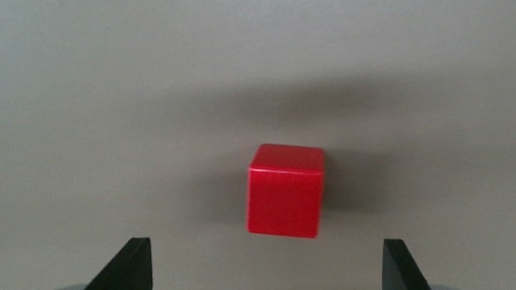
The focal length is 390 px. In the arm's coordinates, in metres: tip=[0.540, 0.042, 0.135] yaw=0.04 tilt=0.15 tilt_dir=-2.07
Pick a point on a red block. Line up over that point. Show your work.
Red block: at (286, 173)
Where the gripper would land: (288, 163)
Error right in the picture: about -0.001 m
Error up in the picture: about -0.004 m
Picture right, in the arm's axes = (cos(yaw), sin(yaw)) = (cos(0.04), sin(0.04)) = (0.999, 0.040)
Picture up, in the arm's axes = (-sin(yaw), cos(yaw)) = (-0.040, 0.999)
Move = error right * picture right + error up * picture up = -0.001 * (0.999, 0.040) + (-0.004) * (-0.040, 0.999) = (-0.001, -0.004) m
New position = tip + move = (0.540, 0.042) + (-0.001, -0.004) = (0.539, 0.038) m
Distance to move = sqrt((-0.001)^2 + (-0.004)^2) = 0.004 m
Lined up before moving (within 0.02 m)? 0.004 < 0.02, so yes
